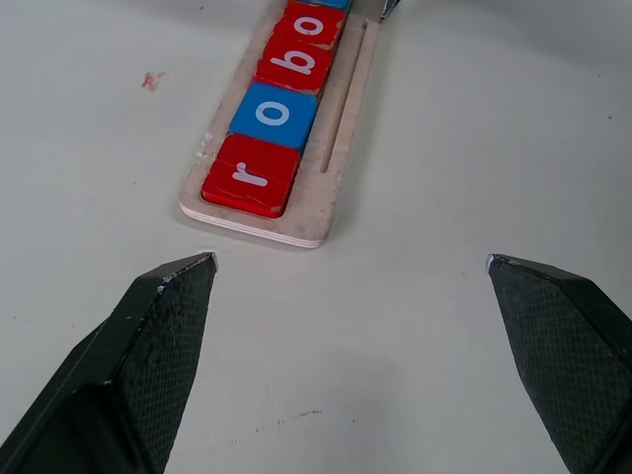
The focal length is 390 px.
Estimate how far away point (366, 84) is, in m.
0.19
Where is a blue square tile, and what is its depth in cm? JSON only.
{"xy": [273, 114], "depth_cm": 16.4}
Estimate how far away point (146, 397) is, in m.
0.06
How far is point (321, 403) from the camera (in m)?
0.12
